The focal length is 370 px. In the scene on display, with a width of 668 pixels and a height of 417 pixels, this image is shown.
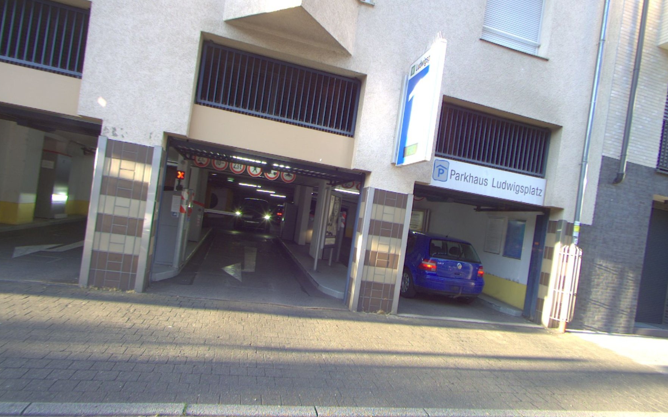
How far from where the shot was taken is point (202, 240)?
11341 millimetres

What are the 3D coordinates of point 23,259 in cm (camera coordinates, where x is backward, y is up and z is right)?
(-630, -83, -528)

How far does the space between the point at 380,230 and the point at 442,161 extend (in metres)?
1.70

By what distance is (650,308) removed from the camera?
8563 millimetres

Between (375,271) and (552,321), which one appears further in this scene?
(552,321)

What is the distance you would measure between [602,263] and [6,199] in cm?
1338

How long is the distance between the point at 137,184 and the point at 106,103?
1.13 m

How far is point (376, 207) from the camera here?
6.17 metres

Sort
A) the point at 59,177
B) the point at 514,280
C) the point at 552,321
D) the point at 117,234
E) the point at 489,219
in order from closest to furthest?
the point at 117,234 → the point at 552,321 → the point at 514,280 → the point at 489,219 → the point at 59,177

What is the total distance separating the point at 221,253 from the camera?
1015 centimetres

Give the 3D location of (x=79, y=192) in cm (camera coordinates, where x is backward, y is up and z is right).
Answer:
(-1317, 53, -897)

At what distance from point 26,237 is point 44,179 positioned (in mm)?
3250

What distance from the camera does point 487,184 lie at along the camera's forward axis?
6895mm

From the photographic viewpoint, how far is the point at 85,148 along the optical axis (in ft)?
43.1

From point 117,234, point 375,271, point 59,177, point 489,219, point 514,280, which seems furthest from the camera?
point 59,177

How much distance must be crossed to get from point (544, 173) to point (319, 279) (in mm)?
5280

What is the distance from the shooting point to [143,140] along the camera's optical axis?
210 inches

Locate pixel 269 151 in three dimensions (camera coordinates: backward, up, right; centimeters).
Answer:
(-589, 86, -102)

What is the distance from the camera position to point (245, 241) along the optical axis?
1349 centimetres

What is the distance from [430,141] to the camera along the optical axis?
5.13m

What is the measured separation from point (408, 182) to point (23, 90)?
18.7 feet

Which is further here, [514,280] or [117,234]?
[514,280]
